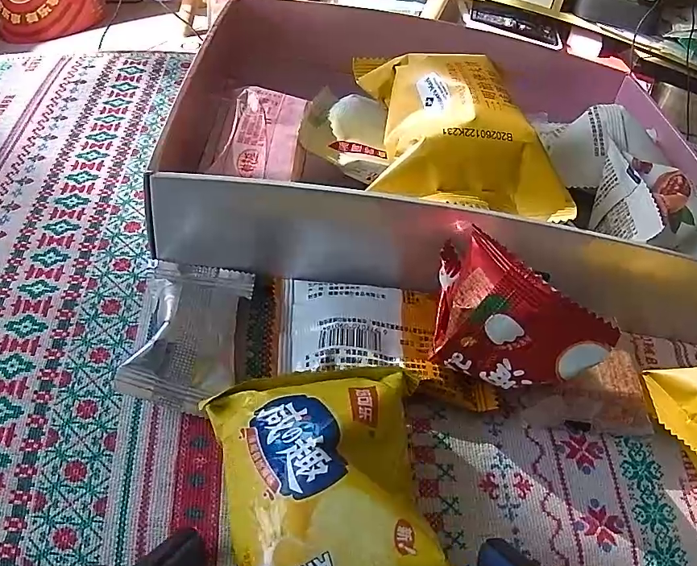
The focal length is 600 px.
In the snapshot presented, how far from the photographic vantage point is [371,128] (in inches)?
10.41

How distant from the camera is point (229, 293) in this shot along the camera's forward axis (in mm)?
195

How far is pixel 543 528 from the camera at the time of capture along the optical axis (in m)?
0.162

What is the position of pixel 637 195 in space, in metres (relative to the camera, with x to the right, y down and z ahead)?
(0.118, -0.041, 0.228)

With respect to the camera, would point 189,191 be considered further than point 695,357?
No

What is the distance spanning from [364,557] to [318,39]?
0.297 metres

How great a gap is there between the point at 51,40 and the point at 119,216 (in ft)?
3.586

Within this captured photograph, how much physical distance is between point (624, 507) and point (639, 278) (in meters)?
0.086

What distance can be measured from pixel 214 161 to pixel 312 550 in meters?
0.151

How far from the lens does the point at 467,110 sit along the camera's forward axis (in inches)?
8.12

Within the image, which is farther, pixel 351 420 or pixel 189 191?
pixel 189 191

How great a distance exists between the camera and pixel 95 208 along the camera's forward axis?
0.783 ft

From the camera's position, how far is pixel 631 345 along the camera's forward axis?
226 millimetres

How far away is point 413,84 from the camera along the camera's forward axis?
233mm

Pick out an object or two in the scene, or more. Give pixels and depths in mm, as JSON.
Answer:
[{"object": "open pink box", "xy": [434, 238], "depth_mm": 199}, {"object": "yellow chip bag", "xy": [335, 499], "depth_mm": 131}, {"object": "red packet", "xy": [512, 331], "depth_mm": 156}, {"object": "silver packet", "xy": [191, 337], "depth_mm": 175}]

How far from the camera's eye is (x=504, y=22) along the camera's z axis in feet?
3.522

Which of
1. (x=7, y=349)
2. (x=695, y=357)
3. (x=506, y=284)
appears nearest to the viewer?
(x=506, y=284)

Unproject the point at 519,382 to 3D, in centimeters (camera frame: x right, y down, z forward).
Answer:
(4.9, 2.7, 16.6)
